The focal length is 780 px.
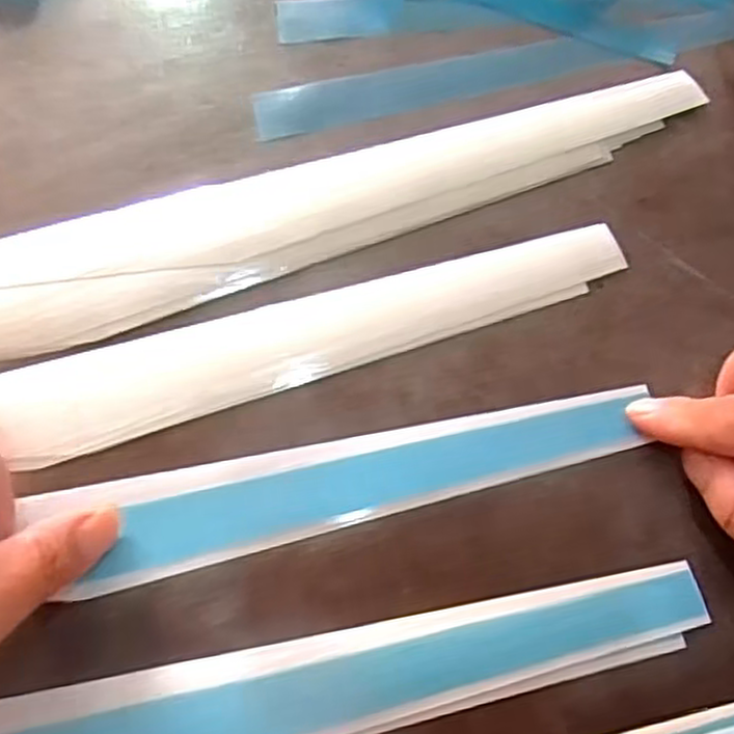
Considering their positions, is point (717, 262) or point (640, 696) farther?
point (717, 262)

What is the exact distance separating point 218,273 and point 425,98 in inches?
4.50

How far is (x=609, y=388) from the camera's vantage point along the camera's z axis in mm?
271

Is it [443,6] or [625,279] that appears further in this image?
[443,6]

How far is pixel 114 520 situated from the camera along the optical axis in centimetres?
24.6

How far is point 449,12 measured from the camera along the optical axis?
32.6 cm

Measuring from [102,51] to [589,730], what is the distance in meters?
0.306

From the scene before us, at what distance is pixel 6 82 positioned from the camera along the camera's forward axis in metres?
0.311

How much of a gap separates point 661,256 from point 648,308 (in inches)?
0.88

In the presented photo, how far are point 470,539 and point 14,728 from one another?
148 mm

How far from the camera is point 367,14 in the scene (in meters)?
0.326

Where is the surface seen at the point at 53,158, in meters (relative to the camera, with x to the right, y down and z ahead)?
(-0.119, -0.079, 0.298)

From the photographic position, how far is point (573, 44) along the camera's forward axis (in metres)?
0.318

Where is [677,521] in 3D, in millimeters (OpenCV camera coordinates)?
(103, 51, 254)

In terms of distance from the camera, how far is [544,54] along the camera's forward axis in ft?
1.041

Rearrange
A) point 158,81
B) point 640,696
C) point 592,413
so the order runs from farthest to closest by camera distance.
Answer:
point 158,81, point 592,413, point 640,696

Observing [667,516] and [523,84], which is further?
[523,84]

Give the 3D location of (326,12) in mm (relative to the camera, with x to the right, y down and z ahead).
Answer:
(-17, -148, 325)

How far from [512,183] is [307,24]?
11.2 centimetres

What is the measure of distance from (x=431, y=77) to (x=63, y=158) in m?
0.148

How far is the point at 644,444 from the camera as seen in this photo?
0.854 ft

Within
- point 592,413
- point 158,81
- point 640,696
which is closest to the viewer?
point 640,696

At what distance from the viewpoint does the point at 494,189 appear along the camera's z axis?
0.953ft
